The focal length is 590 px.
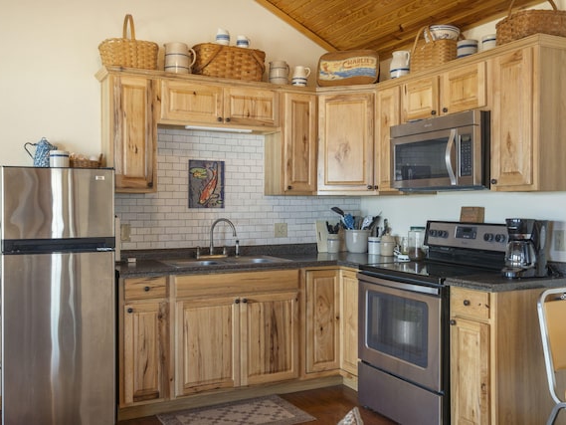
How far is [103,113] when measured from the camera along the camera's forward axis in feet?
12.7

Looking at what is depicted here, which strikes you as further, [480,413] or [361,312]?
[361,312]

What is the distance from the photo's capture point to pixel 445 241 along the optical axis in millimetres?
3849

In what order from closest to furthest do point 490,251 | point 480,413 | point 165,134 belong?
point 480,413, point 490,251, point 165,134

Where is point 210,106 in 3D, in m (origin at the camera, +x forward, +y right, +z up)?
(3.96, -0.49, 0.71)

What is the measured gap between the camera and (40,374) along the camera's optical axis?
10.5ft

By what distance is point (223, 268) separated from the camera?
3.70 metres

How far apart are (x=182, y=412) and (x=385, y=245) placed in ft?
5.98

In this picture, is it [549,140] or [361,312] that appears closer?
[549,140]

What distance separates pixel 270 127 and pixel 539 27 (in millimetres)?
1843

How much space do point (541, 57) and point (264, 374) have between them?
2.49m

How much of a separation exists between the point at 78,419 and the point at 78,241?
993 mm

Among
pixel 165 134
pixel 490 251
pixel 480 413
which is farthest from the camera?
pixel 165 134

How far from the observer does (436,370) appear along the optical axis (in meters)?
3.15

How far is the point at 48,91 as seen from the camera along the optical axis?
12.5ft

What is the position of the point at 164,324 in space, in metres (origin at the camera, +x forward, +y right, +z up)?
(3.58, -0.72, -0.68)

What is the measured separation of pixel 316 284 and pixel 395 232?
2.90ft

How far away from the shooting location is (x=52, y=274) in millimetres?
3191

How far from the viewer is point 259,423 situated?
3.50 meters

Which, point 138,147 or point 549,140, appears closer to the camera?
point 549,140

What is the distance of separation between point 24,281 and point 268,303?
4.89 feet

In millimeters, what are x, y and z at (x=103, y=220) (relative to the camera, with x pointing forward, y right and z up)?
(3313, -1006, -45)

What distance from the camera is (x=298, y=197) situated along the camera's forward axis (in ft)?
15.3
